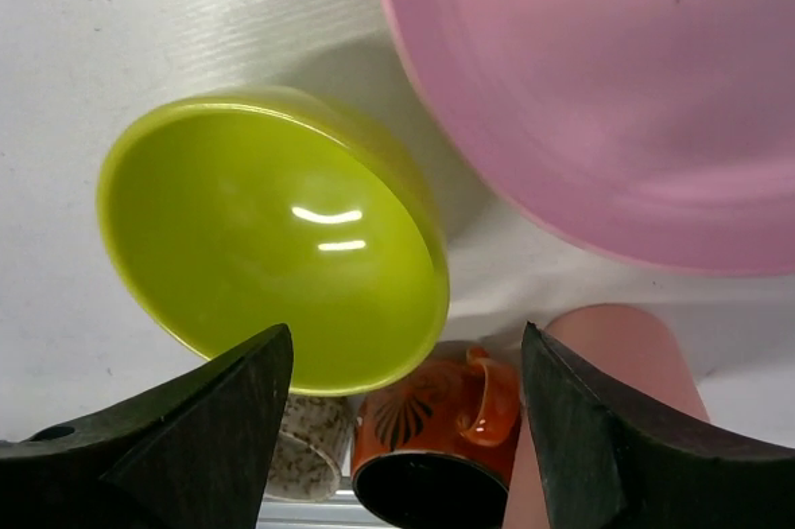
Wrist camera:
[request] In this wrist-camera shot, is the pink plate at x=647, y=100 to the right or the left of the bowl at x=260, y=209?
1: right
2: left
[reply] 1
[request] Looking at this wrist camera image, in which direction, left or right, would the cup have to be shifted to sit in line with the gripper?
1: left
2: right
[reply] 2
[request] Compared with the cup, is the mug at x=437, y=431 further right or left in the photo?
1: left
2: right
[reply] 2
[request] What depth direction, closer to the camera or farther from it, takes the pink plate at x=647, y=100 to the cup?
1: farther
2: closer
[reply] 1
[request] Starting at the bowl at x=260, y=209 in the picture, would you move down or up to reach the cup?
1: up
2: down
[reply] 2
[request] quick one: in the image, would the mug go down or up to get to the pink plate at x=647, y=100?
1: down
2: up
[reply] 2
